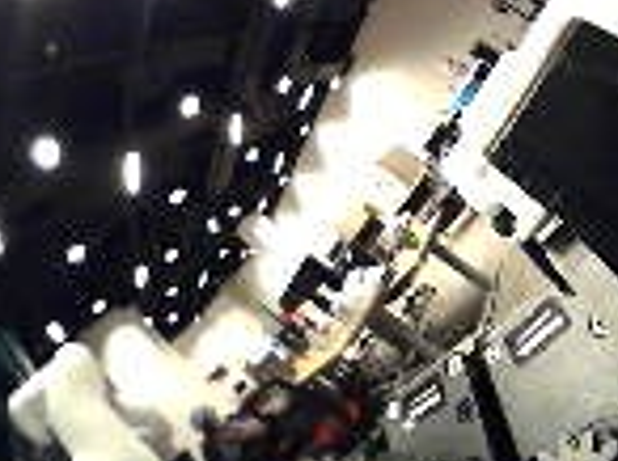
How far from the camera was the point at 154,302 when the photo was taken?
730.8cm

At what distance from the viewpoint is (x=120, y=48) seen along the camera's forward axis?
2.847 meters

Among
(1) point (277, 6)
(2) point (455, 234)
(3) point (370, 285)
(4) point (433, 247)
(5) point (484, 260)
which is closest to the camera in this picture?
(3) point (370, 285)

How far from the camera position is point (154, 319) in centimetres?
760.6

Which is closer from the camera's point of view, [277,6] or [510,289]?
[510,289]

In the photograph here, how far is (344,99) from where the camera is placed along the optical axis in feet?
21.096

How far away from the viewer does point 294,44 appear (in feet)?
15.646

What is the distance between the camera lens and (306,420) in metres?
2.129

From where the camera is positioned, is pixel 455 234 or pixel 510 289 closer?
pixel 510 289

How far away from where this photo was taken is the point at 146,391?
5897 mm

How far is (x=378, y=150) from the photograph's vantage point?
6.221 meters

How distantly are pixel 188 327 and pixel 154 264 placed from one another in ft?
7.990

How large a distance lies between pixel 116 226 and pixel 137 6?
3423 mm

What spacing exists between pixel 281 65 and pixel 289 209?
3.944 metres

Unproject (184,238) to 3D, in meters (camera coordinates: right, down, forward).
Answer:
(-2.590, 0.247, 6.761)

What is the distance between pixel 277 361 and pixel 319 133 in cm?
557.3

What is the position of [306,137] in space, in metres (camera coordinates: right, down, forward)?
(-0.091, -2.154, 7.409)

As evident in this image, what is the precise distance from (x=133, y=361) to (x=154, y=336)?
0.820 m

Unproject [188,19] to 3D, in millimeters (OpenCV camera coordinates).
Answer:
(-1550, -2370, 3228)

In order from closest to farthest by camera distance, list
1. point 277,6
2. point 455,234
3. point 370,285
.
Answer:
point 370,285 → point 277,6 → point 455,234

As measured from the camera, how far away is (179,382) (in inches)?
253.47

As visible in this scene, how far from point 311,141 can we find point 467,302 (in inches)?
220.88

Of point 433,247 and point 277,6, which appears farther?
point 277,6
